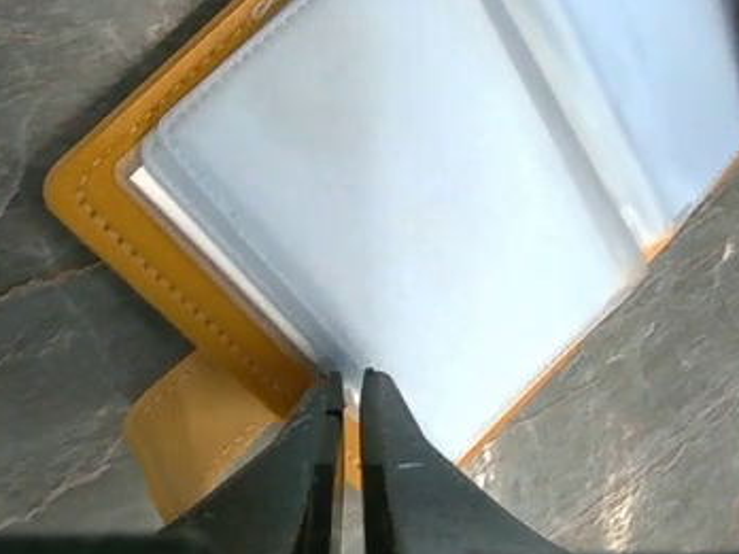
What's the distance from my viewpoint to point column 629, row 105, in centimetres? Digits only.
Answer:
16.5
Between point column 466, row 468 and point column 43, row 302, which is further from where the shot was taken?
Answer:
point column 466, row 468
Tell me the distance from the camera to point column 336, row 221. In centimetres, please. Digits only.
Answer:
13.9
Guess how far point column 136, row 109 is from the lens. In centimetres, please. Digits only.
Answer:
12.0
